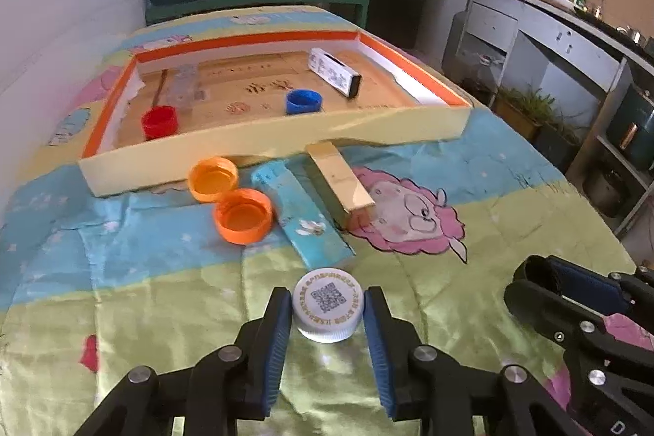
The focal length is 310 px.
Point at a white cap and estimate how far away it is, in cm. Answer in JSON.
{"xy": [329, 305], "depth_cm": 11.4}
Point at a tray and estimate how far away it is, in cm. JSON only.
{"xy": [282, 129], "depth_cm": 18.2}
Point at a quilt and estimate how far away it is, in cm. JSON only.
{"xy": [133, 292], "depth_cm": 12.4}
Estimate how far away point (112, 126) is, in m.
0.20
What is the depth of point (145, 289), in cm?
12.7
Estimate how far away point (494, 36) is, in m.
1.07
